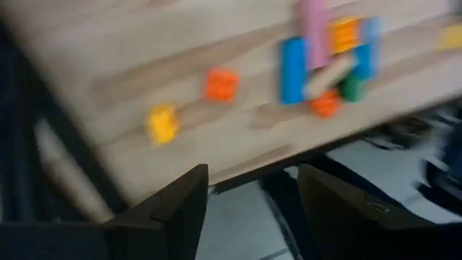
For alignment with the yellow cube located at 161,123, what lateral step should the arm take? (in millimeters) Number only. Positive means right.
-85
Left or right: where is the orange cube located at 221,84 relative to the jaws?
left
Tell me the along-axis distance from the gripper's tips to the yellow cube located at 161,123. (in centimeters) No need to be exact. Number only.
13
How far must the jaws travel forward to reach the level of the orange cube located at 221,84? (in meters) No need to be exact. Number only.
0.16
